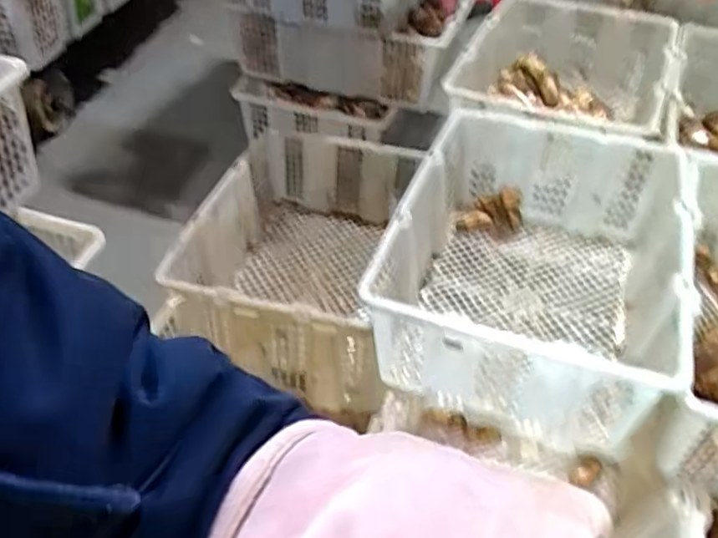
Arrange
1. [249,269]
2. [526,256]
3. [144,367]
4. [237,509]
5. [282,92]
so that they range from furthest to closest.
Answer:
1. [282,92]
2. [249,269]
3. [526,256]
4. [144,367]
5. [237,509]

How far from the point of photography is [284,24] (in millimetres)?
1249

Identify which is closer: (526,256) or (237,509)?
(237,509)

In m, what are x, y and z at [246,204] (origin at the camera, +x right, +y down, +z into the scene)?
(-0.221, -0.128, 1.262)

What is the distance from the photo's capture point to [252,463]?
0.854 feet

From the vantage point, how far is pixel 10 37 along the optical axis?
4.104 feet

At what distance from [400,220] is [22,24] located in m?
0.873

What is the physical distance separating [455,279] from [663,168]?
1.138 feet

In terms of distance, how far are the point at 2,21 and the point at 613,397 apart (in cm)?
125.3

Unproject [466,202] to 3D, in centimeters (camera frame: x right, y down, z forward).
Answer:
(18.2, -11.2, 107.8)

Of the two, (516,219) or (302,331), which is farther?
(516,219)

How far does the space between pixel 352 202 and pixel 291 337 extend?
1.726 feet

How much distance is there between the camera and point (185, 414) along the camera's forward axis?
0.264 metres

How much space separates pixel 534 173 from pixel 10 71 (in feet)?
2.575

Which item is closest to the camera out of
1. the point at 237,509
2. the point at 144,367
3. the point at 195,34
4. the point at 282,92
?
the point at 237,509

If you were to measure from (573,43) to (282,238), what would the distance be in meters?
0.796

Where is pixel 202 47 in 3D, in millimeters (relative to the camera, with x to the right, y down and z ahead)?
(-416, -591, 1701)

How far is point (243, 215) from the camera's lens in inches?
50.50

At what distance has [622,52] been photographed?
4.456 feet

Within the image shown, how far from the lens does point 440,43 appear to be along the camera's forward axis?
4.072 ft

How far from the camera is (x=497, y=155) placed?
3.526 feet

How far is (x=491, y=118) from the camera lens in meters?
1.030
